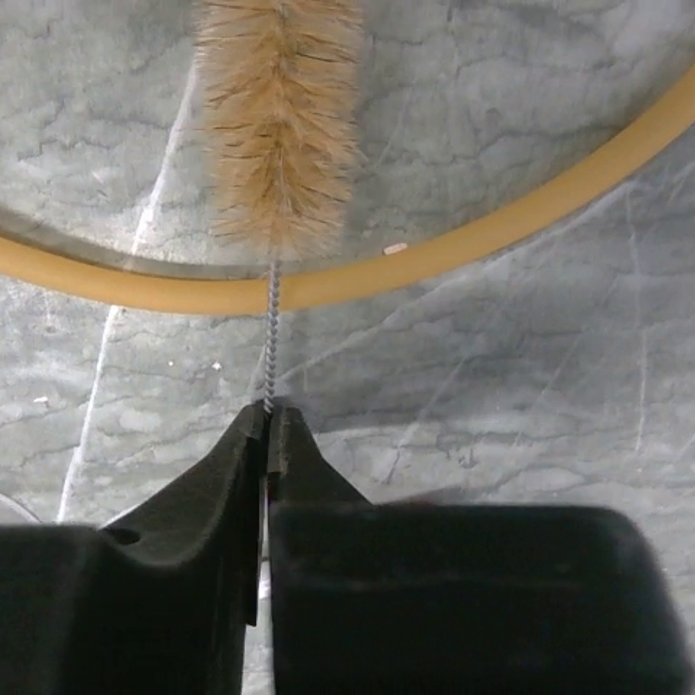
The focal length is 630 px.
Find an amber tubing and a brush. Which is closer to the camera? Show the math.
Amber tubing: at (355, 281), depth ~ 13.0 cm
Brush: at (278, 44), depth ~ 10.8 cm
Depths: 10.8 < 13.0
Closer to the camera: brush
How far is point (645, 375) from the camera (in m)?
0.142
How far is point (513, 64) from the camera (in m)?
0.110
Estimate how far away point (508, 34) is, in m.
0.107
